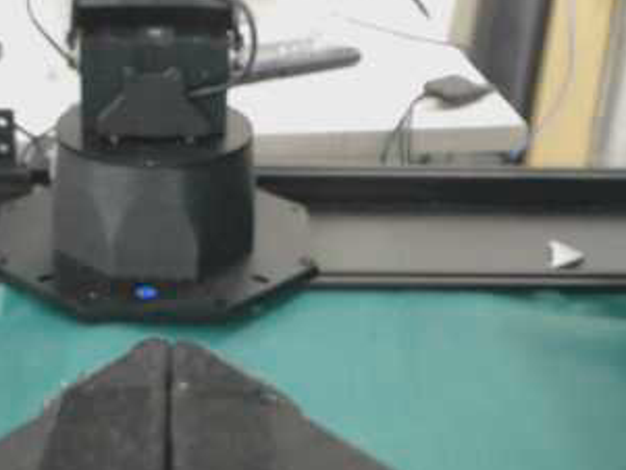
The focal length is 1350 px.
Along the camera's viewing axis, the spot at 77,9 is 71.5 cm out.
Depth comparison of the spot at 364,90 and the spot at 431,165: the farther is the spot at 364,90.
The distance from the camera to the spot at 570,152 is 186.3 cm.
